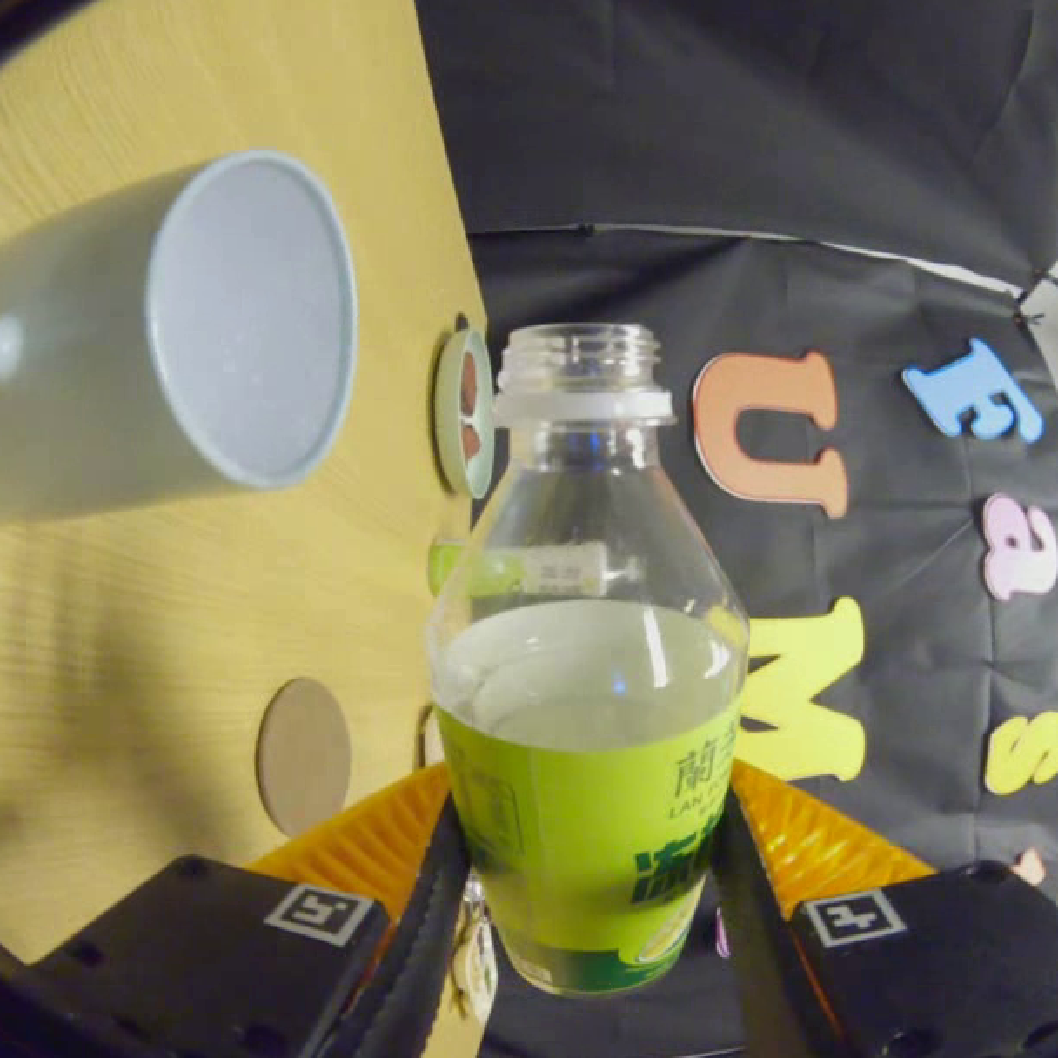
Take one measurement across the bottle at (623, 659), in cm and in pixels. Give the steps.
Real size ≈ 5.9 cm
Edge pixels: (430, 659), (745, 659)
Size in the image = 745 − 430 = 315 px
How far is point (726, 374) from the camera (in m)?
0.89
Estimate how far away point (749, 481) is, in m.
0.87
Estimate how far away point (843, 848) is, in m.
0.09
